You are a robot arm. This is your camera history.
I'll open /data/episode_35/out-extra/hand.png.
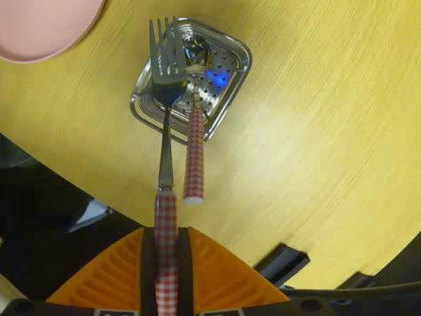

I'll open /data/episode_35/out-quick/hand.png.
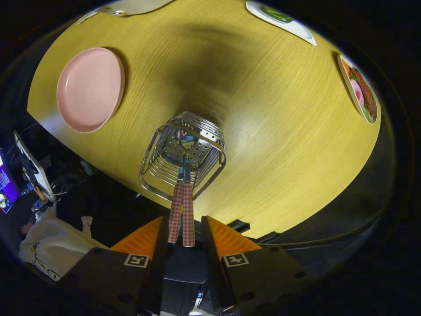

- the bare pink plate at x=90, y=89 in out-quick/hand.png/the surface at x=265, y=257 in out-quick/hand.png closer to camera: the surface at x=265, y=257 in out-quick/hand.png
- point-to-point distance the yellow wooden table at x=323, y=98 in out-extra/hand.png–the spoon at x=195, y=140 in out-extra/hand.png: 22 centimetres
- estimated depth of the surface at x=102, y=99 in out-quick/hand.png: 18 centimetres
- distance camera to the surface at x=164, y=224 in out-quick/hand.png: 11 centimetres
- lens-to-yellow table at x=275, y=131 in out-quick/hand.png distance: 21 centimetres
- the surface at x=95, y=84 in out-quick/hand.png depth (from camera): 16 centimetres
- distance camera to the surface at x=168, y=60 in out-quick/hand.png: 16 centimetres
